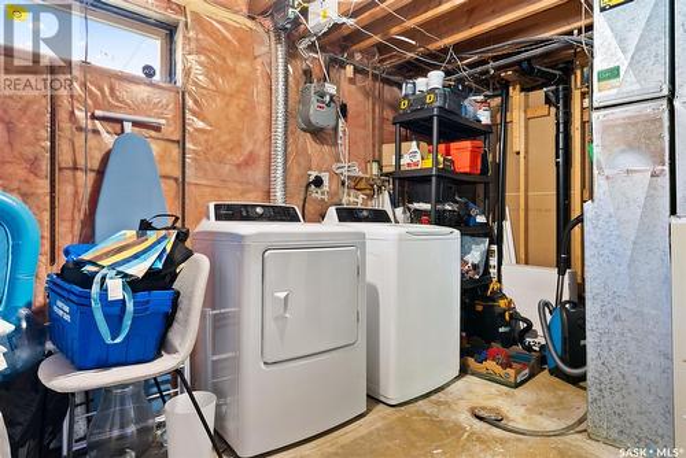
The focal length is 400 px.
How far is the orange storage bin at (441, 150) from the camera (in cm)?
343.0
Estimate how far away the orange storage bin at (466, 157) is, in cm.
327.9
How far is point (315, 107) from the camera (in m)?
2.91
